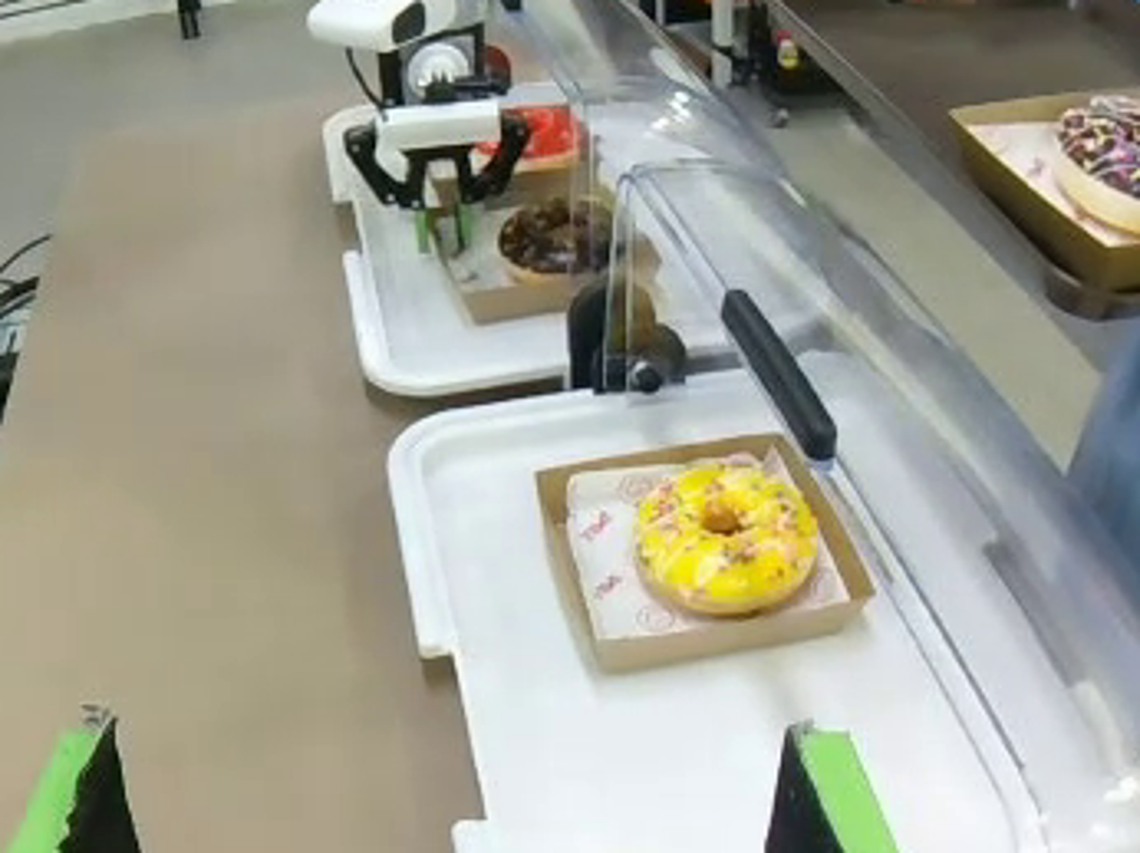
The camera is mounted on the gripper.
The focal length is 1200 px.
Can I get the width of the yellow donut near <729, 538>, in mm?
92 millimetres

